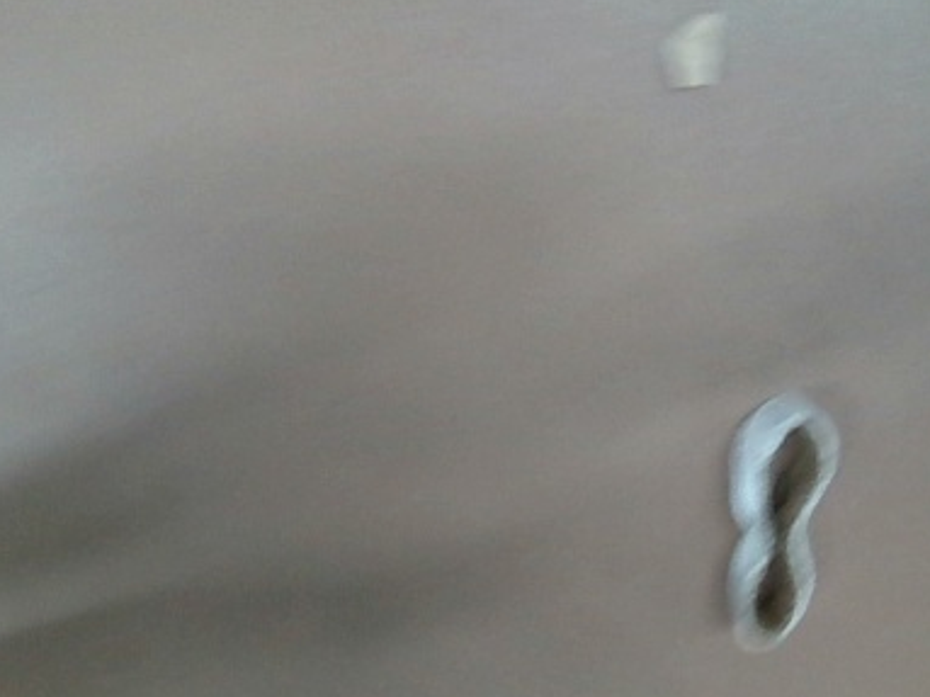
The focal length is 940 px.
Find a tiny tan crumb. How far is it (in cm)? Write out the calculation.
Pixel: (695, 52)
Opposite edges: (694, 15), (694, 88)
Size in pixels = 88 - 15 = 73 px
True size: about 1.7 cm
Distance = focal length * true size / size in pixels = 940 * 1.7 / 73 = 21.9 cm
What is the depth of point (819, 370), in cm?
26.3
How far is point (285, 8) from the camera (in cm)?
23.0
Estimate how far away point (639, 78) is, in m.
0.235
